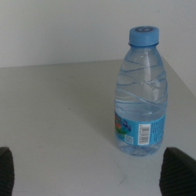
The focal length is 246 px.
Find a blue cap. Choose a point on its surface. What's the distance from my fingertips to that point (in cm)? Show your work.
Where the fingertips would meet: pixel (88, 163), depth ≈ 11.9 cm
Blue cap: pixel (144, 35), depth ≈ 26.4 cm
Forward = object depth - fingertip depth = 26.4 - 11.9 = 14.5 cm
Right of the fingertips ≈ 6.7 cm
Down from the fingertips ≈ -9.8 cm
Distance = sqrt(forward^2 + right^2 + down^2) = sqrt(14.5^2 + 6.7^2 + (-9.8)^2) = 18.7 cm
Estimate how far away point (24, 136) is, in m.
0.395
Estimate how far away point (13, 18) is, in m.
0.575
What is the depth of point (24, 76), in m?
0.586
